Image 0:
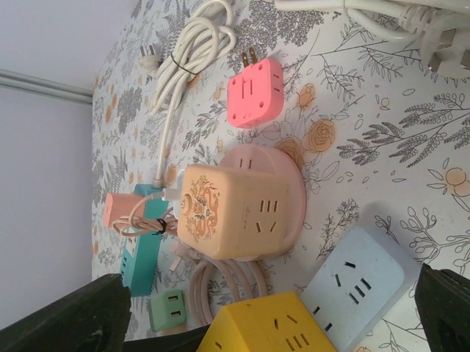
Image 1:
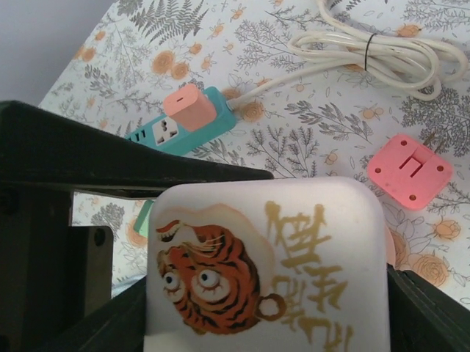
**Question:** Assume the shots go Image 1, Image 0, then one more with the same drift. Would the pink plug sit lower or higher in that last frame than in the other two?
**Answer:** Higher

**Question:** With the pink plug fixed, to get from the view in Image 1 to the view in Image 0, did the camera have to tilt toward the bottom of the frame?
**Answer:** Yes

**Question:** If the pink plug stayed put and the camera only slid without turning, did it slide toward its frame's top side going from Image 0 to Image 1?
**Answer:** Yes

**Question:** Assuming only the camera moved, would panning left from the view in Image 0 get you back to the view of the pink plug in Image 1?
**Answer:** Yes

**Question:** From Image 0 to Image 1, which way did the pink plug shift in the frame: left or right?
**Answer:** Right

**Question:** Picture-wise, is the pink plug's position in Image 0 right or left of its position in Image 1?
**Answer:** Left

